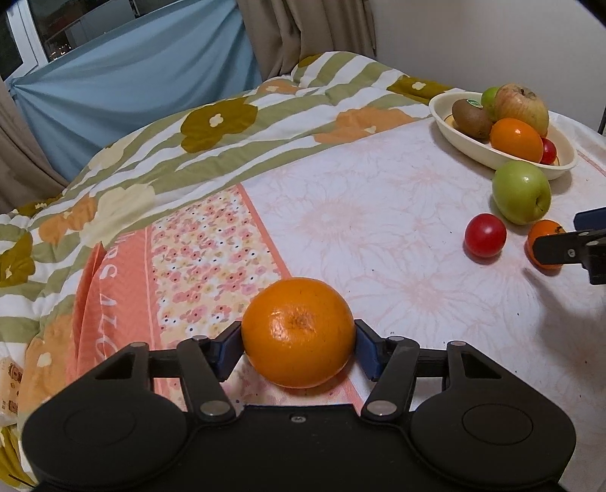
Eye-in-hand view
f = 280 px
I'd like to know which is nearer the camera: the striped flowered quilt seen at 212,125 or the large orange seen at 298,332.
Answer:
large orange
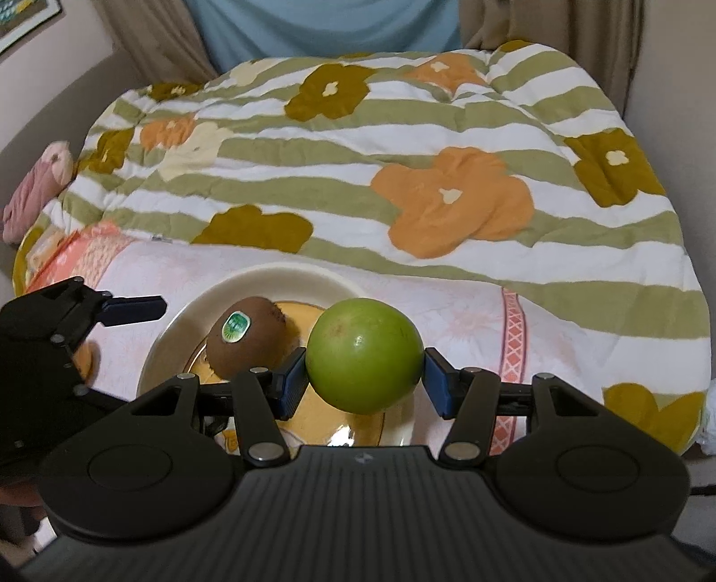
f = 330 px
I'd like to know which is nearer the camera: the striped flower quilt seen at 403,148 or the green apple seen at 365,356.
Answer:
green apple
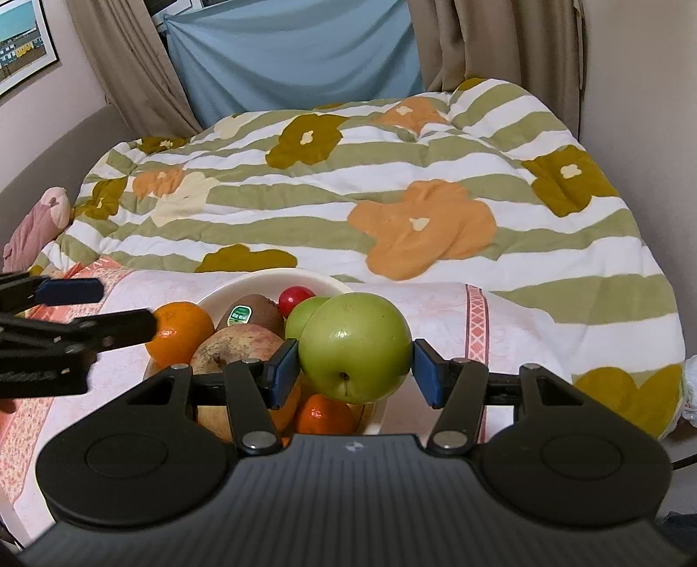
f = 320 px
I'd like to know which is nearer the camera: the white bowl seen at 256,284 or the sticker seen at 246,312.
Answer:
sticker
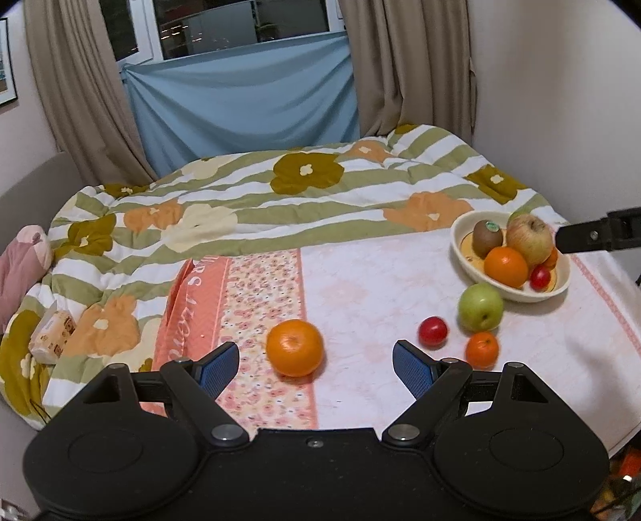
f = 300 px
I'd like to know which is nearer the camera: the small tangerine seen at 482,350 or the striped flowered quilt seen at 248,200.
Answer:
small tangerine
